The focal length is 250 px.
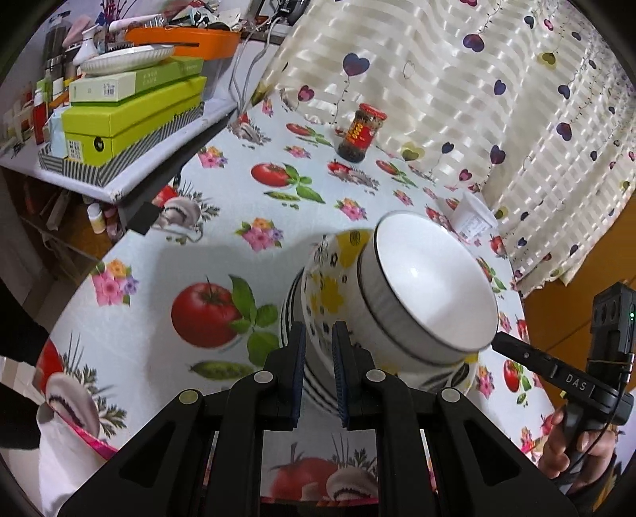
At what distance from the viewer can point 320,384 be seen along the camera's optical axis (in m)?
0.15

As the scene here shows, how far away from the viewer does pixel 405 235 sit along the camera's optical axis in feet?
0.60

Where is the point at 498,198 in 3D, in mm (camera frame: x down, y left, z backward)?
(-219, -587, -603)

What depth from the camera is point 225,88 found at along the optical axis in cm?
53.0

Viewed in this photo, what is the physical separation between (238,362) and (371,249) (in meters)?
0.15

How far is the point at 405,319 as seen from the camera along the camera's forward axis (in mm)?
119

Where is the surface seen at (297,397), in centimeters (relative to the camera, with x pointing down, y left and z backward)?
(4.5, 0.6, -7.6)

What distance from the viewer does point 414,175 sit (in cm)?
64.4

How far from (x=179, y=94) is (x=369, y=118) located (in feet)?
1.24

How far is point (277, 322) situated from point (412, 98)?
2.069 feet

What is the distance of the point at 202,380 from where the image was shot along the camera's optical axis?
0.17 metres

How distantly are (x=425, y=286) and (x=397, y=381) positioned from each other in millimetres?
144

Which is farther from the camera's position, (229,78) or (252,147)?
(229,78)

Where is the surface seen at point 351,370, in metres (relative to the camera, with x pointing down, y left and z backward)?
(0.037, -0.013, -0.082)

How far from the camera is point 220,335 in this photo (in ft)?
0.66

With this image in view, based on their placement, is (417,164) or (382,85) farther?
(417,164)

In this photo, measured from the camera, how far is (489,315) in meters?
0.15

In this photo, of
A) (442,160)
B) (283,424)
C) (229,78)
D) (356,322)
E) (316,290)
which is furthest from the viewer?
(442,160)

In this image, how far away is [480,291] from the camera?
0.559 ft

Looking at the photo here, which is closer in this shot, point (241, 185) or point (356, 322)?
point (356, 322)

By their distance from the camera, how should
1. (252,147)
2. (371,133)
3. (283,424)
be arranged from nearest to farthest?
(283,424)
(252,147)
(371,133)

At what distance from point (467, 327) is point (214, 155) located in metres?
0.41

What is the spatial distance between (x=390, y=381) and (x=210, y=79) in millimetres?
730
